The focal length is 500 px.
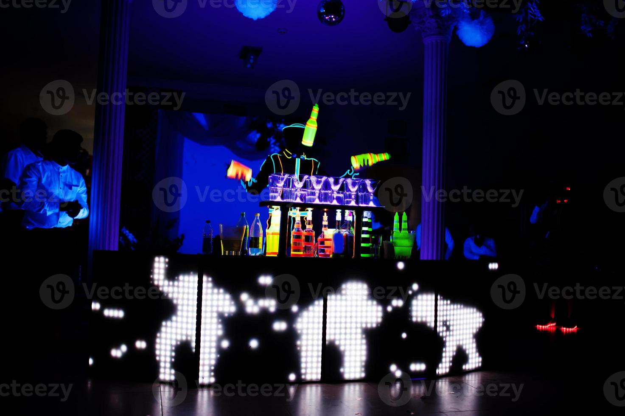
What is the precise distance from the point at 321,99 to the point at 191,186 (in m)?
3.38

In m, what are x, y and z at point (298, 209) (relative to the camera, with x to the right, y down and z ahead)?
(-0.11, 0.02, 4.06)

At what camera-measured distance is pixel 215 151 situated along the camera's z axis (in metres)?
9.84

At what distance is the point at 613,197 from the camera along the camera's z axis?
12.6 meters

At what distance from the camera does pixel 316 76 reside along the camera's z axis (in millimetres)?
9398

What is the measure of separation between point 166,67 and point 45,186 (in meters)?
4.38

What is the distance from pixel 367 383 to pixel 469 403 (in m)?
0.75

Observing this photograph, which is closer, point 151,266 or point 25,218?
point 151,266

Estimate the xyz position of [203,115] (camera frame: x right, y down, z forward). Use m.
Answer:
(-2.12, -1.80, 9.68)

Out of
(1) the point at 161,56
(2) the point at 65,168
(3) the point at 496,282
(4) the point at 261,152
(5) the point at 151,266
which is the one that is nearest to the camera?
(5) the point at 151,266

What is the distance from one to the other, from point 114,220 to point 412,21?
383 cm

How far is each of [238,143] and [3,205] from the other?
538cm

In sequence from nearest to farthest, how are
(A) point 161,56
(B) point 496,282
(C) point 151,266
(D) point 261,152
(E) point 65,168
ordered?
1. (C) point 151,266
2. (B) point 496,282
3. (E) point 65,168
4. (A) point 161,56
5. (D) point 261,152

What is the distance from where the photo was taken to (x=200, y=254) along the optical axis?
354 centimetres

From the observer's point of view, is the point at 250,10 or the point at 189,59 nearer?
the point at 250,10

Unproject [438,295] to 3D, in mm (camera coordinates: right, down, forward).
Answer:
(1015, 706, 4027)

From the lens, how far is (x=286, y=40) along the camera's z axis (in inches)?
296

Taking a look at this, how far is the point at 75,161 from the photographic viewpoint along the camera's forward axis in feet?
19.1

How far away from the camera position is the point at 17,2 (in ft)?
19.1

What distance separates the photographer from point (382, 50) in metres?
7.80

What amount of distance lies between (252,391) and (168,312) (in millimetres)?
816

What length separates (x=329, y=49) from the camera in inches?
308
